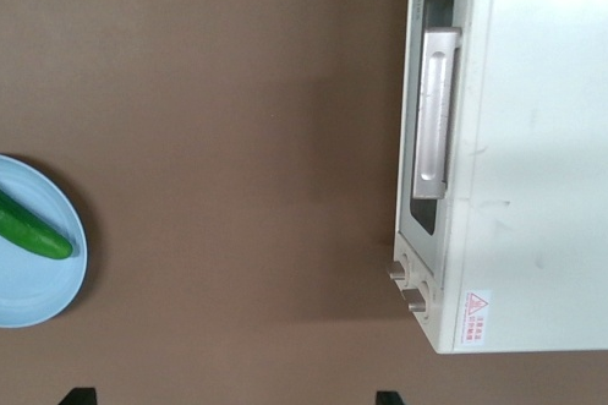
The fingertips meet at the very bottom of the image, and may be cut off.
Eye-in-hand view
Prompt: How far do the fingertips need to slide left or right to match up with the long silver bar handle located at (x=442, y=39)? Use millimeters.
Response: right 135 mm

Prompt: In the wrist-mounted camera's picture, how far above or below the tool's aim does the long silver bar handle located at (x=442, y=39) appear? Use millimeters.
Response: up 170 mm

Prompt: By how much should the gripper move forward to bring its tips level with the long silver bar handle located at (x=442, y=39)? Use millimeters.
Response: 224 mm

